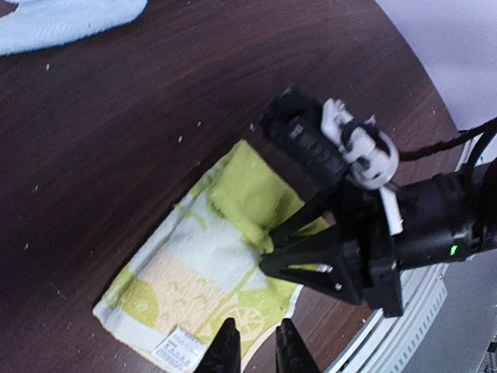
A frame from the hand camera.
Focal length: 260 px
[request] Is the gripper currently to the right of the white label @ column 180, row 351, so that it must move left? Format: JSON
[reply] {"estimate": true}
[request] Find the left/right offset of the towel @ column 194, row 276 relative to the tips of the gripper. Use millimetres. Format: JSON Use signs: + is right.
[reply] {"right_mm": -48}
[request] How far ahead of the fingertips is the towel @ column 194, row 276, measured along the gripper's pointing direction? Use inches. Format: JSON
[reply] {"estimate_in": 3.2}
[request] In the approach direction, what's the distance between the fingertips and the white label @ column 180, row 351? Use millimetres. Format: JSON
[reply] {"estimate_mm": 46}
